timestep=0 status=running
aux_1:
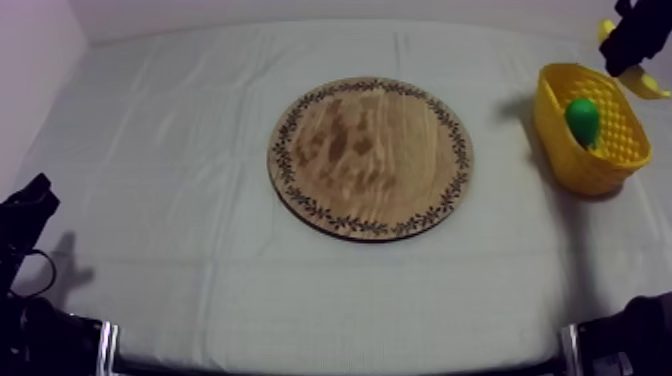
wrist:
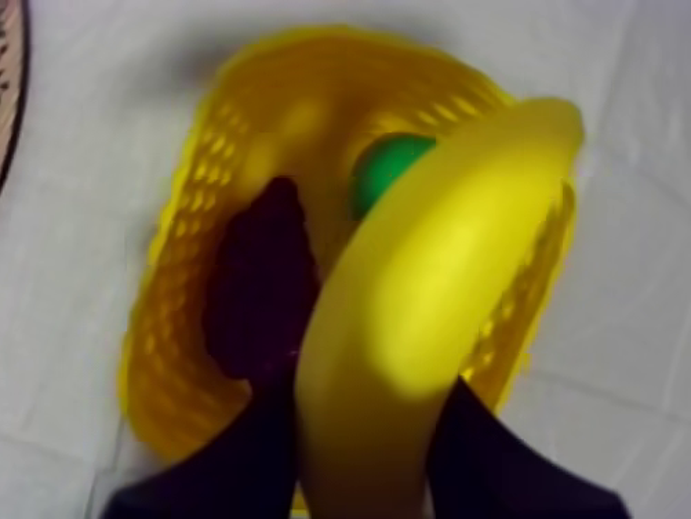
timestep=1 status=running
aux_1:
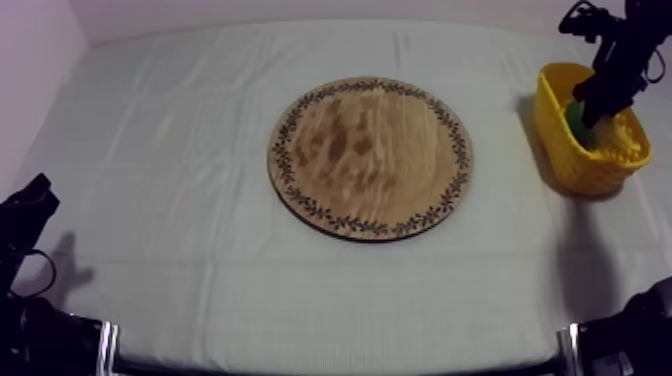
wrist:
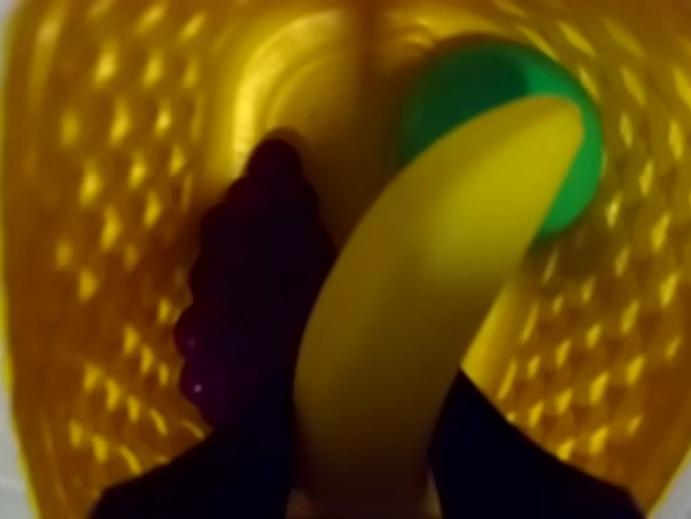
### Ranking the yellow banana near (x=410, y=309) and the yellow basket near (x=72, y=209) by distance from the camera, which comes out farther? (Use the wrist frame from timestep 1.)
the yellow basket

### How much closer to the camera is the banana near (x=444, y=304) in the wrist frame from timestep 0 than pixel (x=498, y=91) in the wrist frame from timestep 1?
4.6 cm

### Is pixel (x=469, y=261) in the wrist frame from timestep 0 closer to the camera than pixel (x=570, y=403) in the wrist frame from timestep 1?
yes

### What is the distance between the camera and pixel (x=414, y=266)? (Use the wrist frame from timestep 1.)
~8.7 cm

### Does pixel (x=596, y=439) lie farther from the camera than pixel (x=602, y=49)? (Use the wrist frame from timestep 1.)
yes

